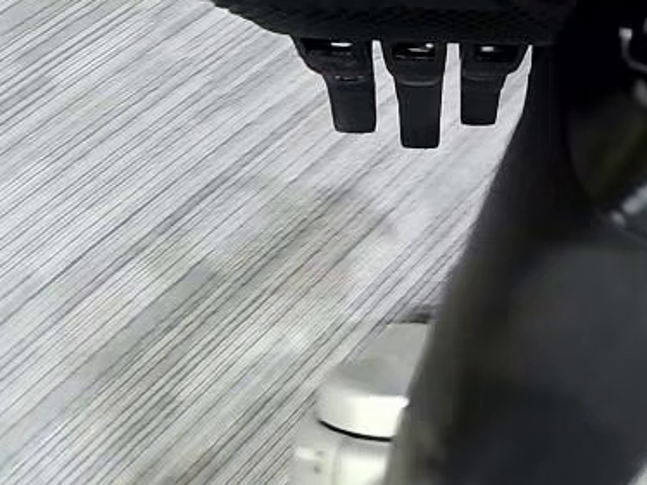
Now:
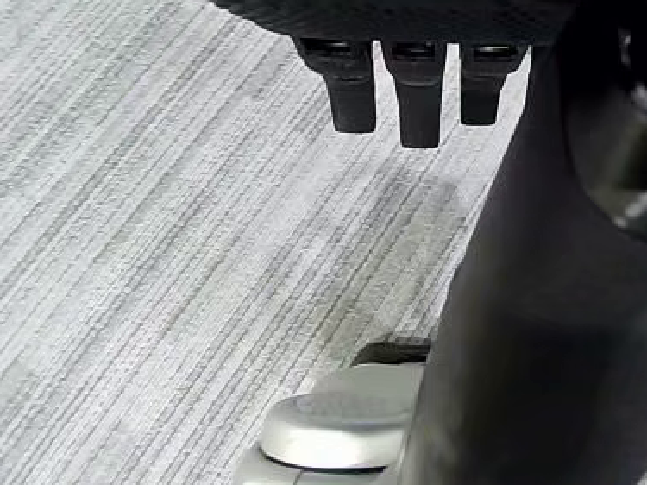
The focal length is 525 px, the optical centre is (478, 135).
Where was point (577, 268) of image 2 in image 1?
on the gripper
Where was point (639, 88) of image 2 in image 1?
on the gripper
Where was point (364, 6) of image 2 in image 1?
on the gripper
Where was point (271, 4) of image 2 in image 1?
on the gripper
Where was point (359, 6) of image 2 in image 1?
on the gripper
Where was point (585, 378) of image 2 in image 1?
on the gripper
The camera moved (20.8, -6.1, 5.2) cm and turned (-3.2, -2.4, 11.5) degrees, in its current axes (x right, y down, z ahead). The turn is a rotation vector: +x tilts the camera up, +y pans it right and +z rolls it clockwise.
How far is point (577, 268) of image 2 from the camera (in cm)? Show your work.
Match in image 1: it moves with the camera, so can't triangulate
Estimated depth ~ 7.4 cm
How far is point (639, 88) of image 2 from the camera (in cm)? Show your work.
Match in image 1: it moves with the camera, so can't triangulate
Estimated depth ~ 6.5 cm
